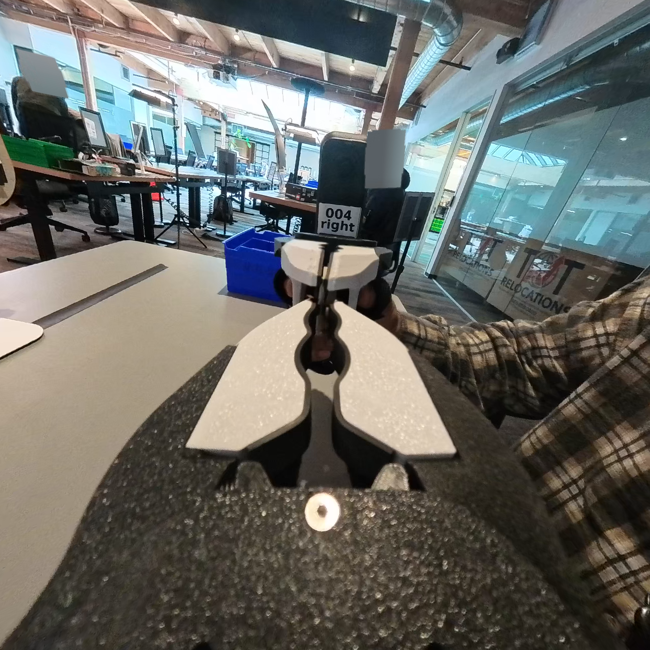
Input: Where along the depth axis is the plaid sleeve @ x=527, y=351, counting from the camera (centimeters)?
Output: Approx. 35.5 centimeters
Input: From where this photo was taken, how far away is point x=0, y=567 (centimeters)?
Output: Approx. 16.2 centimeters
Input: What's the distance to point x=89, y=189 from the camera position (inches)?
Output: Approx. 73.5 inches
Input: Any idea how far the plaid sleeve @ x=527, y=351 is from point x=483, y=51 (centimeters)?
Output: Approx. 567.9 centimeters
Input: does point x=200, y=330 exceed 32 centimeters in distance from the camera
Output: Yes
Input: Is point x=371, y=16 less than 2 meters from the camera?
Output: No
